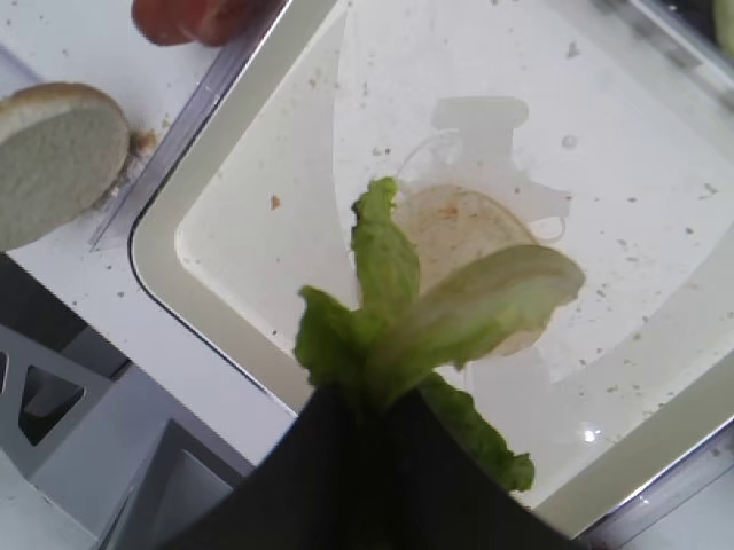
**distance camera the point at (650, 325)**
about 259 mm

**Tell me how far into the scene the point at (328, 123) sits, measured from the camera.**
about 264 mm

**Depth estimate for the point at (521, 372), please.**
about 276 mm

**How much distance separates the camera from the point at (500, 390)?**
about 281 mm

**Taking depth into account, what's the distance between the point at (521, 372) and the point at (482, 193)?**
about 91 mm

**I'd like to know the distance between the point at (341, 36) and the point at (328, 123).**
about 39 mm

